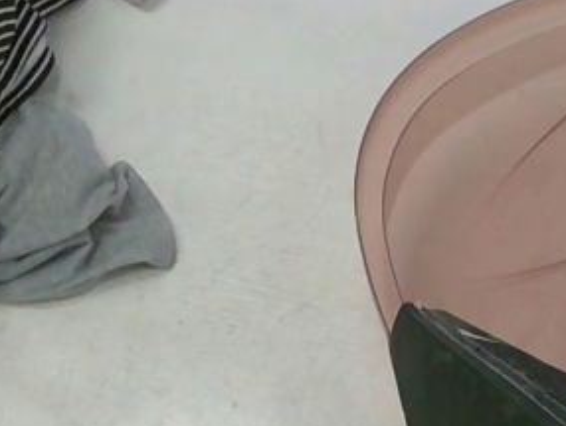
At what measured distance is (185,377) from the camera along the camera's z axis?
53.3 centimetres

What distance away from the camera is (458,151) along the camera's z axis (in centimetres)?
57.3

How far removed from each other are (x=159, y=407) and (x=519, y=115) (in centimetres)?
32.7

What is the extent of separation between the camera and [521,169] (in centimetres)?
58.4

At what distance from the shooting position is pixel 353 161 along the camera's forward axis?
2.033 ft

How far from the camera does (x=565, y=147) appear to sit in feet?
1.939

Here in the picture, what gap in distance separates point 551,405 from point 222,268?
1.587 ft

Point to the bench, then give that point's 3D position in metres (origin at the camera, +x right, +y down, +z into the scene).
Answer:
[236,335], at (-0.033, 0.086, 0.548)

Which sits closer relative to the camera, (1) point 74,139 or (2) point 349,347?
(2) point 349,347

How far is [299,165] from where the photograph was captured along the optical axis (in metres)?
0.619

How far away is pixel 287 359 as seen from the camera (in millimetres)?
538

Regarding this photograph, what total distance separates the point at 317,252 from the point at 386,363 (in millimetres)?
95

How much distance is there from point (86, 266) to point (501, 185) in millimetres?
305

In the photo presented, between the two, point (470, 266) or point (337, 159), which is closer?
point (470, 266)

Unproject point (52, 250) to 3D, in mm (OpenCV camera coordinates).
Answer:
(-168, 28, 553)

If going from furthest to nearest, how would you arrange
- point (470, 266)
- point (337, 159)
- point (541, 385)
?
point (337, 159) → point (470, 266) → point (541, 385)

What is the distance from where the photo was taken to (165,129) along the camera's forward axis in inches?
25.32

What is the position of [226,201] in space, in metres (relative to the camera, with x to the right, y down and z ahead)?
(-0.045, -0.009, 0.605)
